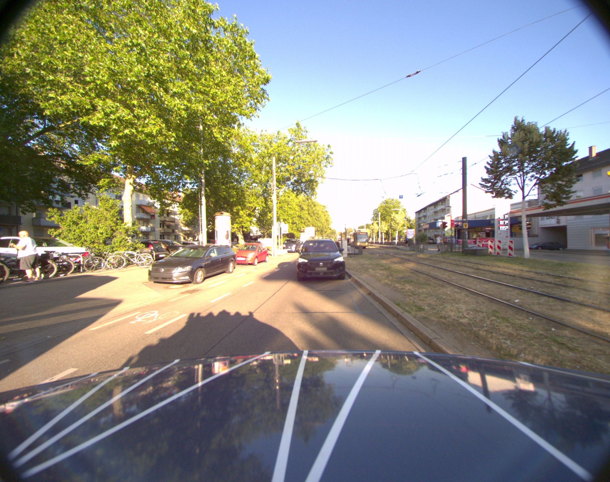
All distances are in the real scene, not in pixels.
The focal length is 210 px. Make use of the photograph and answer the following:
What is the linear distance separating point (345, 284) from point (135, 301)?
6.68 m

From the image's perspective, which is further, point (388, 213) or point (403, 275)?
point (388, 213)

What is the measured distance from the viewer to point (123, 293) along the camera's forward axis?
6982 mm

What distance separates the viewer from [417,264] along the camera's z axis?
12960 millimetres

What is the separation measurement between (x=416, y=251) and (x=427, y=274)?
16036 mm

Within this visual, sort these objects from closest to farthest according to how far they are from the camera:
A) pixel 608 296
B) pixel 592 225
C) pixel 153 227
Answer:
pixel 608 296
pixel 592 225
pixel 153 227

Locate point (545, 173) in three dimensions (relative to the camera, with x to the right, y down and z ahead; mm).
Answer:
(13029, -3783, 11649)

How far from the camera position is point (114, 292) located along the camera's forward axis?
276 inches

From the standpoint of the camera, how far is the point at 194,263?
8.26 metres

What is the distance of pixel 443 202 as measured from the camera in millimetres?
73301

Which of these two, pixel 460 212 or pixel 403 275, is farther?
pixel 460 212

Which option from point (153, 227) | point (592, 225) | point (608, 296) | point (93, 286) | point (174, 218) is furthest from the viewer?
point (174, 218)

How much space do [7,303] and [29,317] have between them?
1.77 m

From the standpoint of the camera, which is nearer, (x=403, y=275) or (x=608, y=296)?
(x=608, y=296)

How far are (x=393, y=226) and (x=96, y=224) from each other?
132ft

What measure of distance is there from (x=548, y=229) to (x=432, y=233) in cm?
4036

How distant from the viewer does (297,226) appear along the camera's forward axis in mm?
57121

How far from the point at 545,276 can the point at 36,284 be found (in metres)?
18.7

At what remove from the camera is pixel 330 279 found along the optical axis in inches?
323

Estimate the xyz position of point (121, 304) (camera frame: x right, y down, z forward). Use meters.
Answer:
(-5.15, 1.70, 5.96)

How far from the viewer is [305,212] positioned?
187ft

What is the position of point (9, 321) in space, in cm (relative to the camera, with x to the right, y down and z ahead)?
(-632, 167, 456)

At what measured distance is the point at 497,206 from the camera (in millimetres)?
28058
